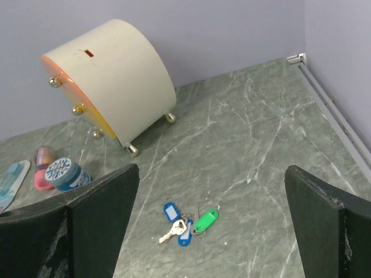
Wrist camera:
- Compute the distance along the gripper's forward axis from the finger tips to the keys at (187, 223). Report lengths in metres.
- 0.090 m from the fingertips.
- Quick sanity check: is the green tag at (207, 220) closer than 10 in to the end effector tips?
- no
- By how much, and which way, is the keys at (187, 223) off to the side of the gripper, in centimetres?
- Roughly 5.4 cm left.
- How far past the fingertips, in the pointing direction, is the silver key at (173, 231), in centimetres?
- About 7.5 cm, forward only.
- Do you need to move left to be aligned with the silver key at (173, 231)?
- yes
